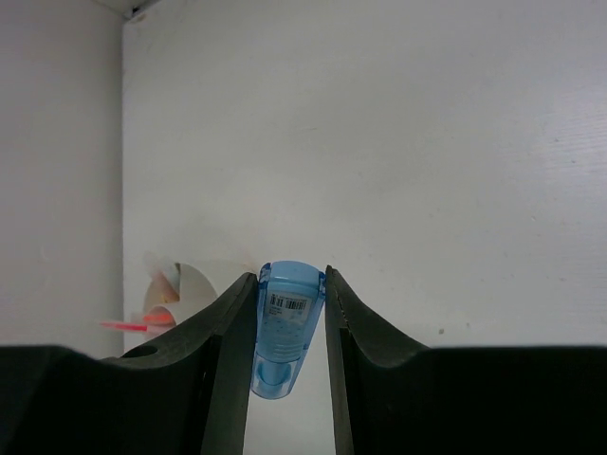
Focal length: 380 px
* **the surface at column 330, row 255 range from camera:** 40.8cm
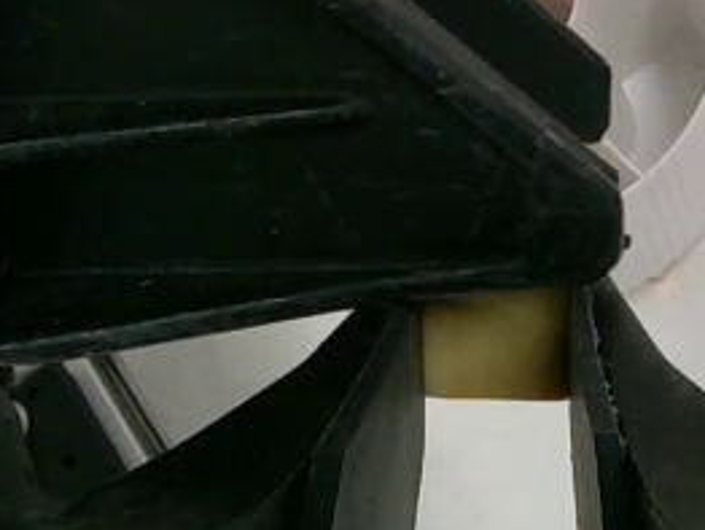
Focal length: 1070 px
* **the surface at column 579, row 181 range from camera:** 12.3cm
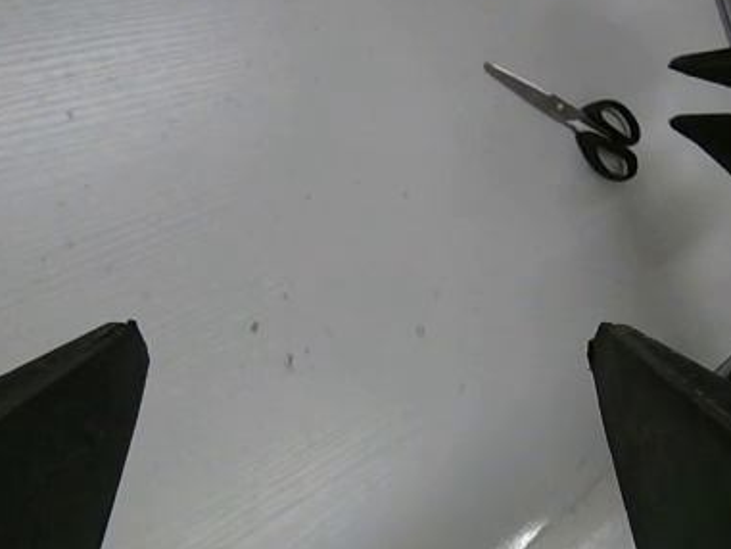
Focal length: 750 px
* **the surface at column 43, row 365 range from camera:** 12.0cm
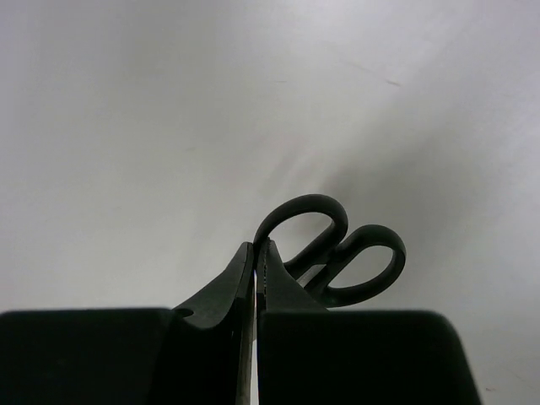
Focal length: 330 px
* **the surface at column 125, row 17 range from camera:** 18.7cm
